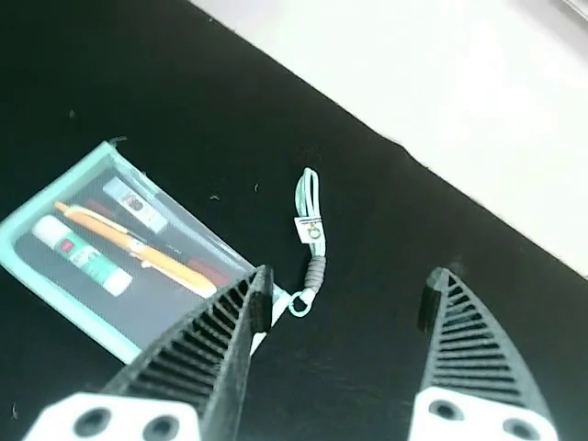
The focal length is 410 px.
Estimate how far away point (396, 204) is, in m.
0.505
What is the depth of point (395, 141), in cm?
54.2
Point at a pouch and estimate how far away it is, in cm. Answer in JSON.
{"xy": [102, 249], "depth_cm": 35.6}
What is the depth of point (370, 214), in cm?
48.3
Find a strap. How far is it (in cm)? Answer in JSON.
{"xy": [311, 221], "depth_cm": 44.1}
